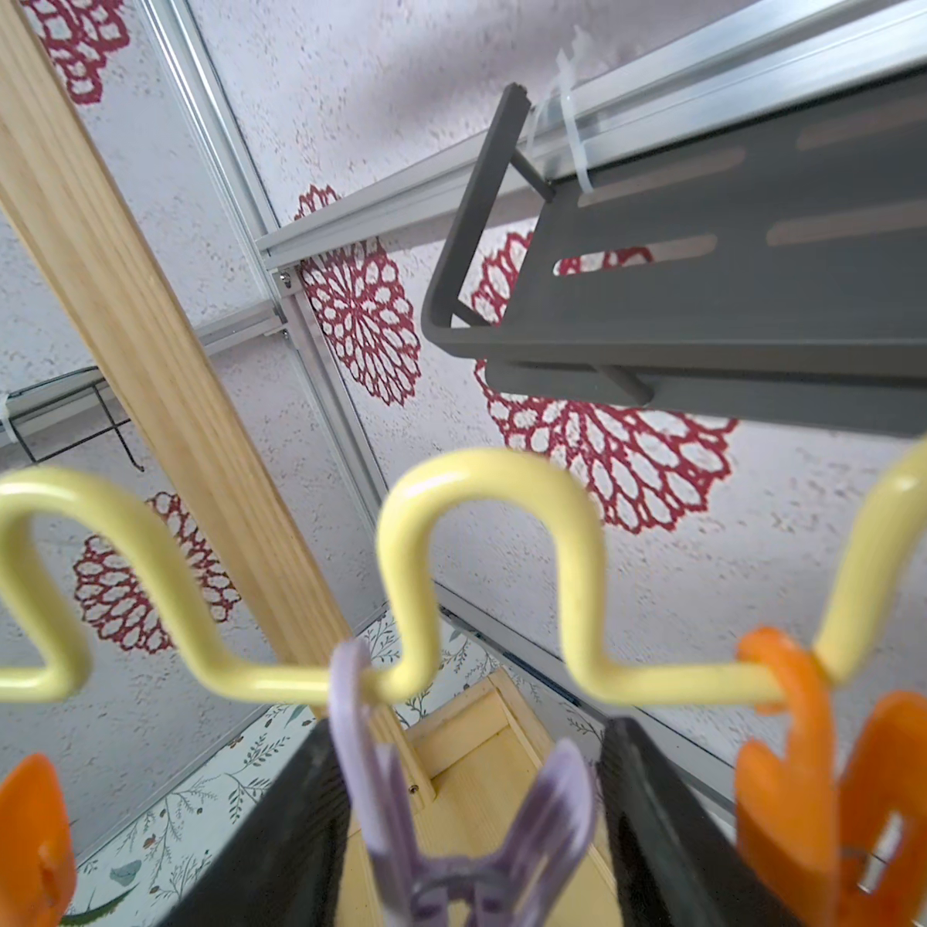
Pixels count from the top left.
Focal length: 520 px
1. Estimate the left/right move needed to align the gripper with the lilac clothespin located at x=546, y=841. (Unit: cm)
right by 1.1
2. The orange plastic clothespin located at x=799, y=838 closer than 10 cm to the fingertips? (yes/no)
yes
